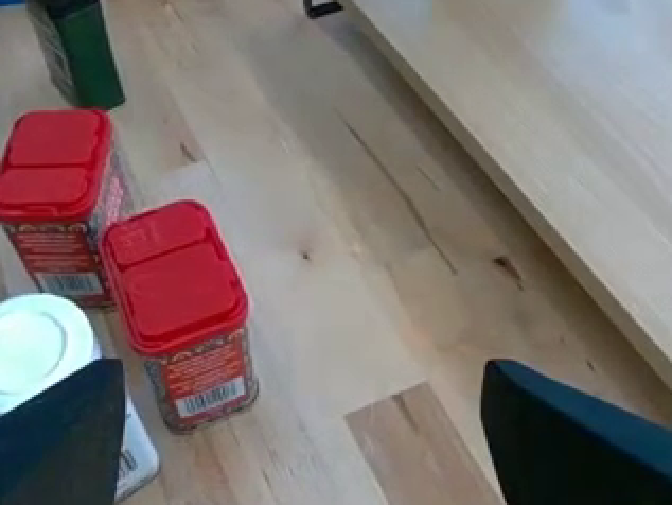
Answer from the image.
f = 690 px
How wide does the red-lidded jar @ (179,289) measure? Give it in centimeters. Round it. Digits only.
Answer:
5
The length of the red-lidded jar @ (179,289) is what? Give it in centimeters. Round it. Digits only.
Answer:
9
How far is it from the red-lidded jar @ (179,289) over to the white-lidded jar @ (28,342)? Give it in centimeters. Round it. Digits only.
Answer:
6
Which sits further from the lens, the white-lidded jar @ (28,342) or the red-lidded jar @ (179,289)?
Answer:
red-lidded jar
